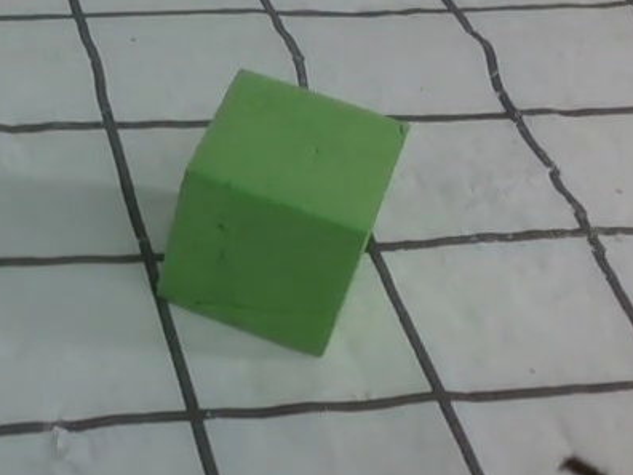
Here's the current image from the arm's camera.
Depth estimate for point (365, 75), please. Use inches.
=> Looks like 13.7 inches.
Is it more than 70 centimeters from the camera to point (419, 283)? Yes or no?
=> no
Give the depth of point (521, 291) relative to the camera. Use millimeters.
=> Point (521, 291) sits about 308 millimeters away.
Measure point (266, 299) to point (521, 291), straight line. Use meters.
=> Roughly 0.061 meters.
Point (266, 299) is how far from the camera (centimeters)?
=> 27.5 centimeters from the camera.
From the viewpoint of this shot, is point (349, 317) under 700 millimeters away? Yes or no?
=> yes
